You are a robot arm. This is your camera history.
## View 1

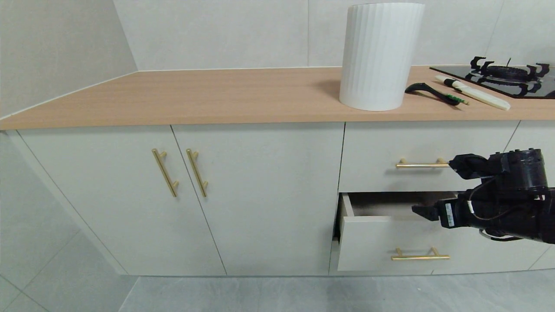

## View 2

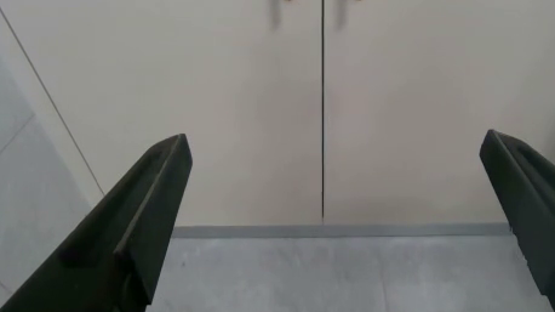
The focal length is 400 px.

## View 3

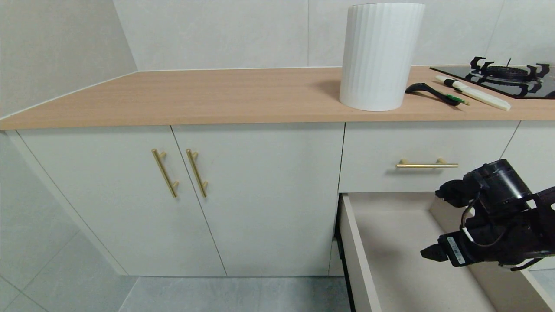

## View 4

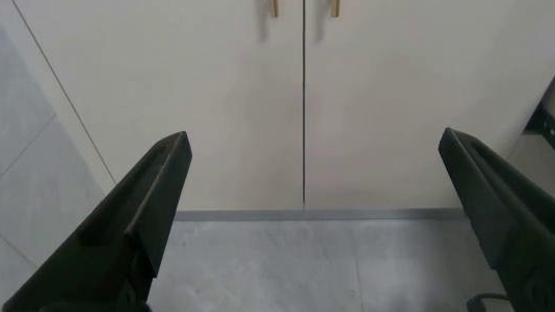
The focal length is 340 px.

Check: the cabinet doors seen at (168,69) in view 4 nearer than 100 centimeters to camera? Yes
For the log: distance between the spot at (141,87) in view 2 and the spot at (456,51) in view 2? About 42.9 centimeters apart.
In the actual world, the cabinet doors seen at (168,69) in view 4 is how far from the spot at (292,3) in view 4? About 21.3 centimeters.
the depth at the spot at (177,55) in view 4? It's about 50.8 centimeters away.
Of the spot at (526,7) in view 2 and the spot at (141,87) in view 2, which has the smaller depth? It looks like the spot at (526,7) in view 2 is nearer.
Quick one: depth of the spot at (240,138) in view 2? Approximately 61.8 centimeters.
